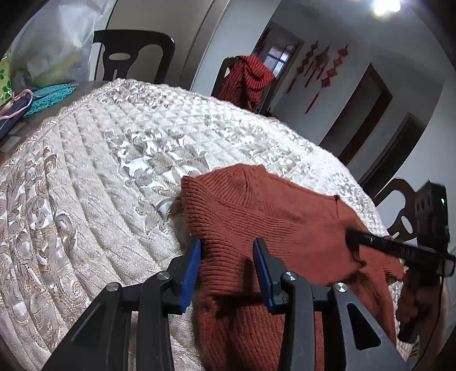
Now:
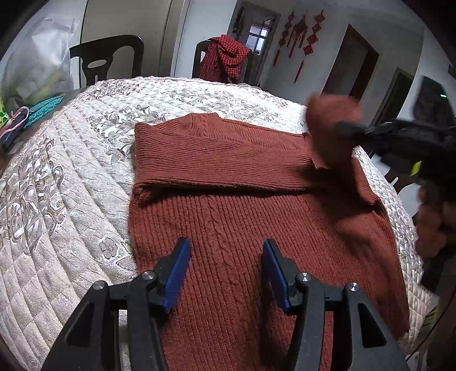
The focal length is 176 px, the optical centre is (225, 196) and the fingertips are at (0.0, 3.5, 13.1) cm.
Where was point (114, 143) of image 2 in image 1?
[145, 192]
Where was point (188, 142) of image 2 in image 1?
[249, 222]
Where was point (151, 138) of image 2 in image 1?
[209, 210]
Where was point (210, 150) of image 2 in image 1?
[271, 237]
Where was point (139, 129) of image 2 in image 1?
[191, 190]
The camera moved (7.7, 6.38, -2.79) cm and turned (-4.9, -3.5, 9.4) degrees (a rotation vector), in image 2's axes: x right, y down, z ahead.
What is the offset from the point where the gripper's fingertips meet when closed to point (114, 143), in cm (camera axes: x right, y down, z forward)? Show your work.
In image 1: (145, 192)
Lens distortion: too large to triangulate
Depth: about 18.8 cm
Right of the camera: about -14.5 cm
Down from the camera: about -6.9 cm
From the fingertips = (right, down, depth) - fingertips = (-14.5, -6.9, 18.8) - (0.0, 3.5, 13.1) = (-14.5, -10.4, 5.7) cm
Would closing now pinch that exact spot? no
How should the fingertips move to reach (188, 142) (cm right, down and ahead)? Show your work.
In image 1: (249, 222)
Lens distortion: small
With the camera's turn undone = (249, 222) rotated by (4.9, 3.5, -9.4) degrees = (263, 202)
Shift in x = 263 - 188 = 75 px
Pixels from centre = 263 - 225 = 38 px
Depth = (focal length * move right - pixels from centre * move ahead) / shift = (176 * 7.7 - 38 * (-2.79)) / 75 = (1355.2 - (-106.02)) / 75 = 1461.22 / 75 = 19.5 cm
Right of the camera: about -4.4 cm
Down from the camera: about -6.3 cm
From the fingertips = (right, down, depth) - fingertips = (-4.4, -6.3, 19.5) - (0.0, 3.5, 13.1) = (-4.4, -9.8, 6.4) cm
Would closing now pinch that exact spot? no
